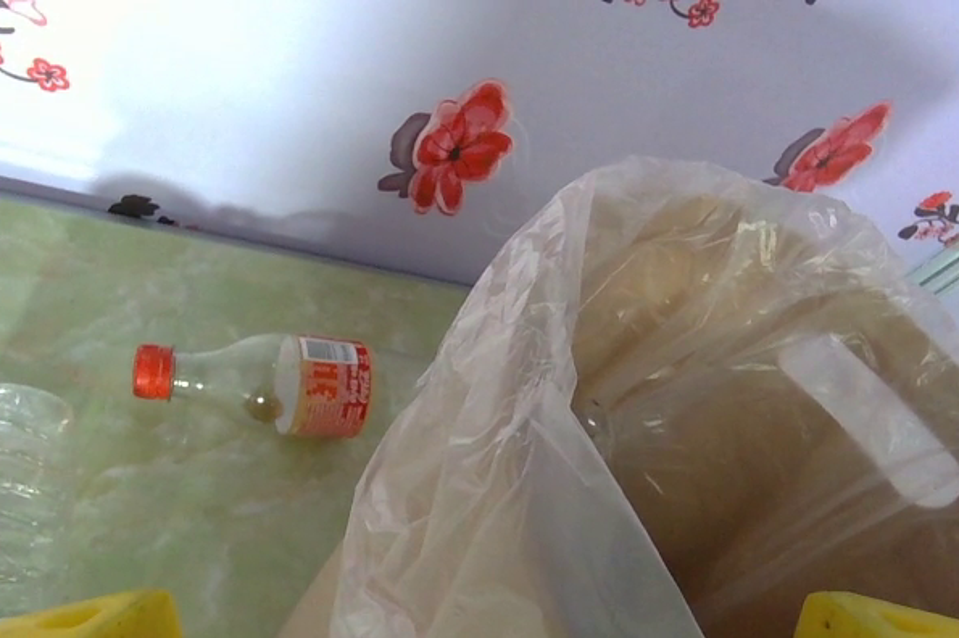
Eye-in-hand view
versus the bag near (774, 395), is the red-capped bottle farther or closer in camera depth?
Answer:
farther
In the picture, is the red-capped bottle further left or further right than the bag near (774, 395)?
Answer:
left
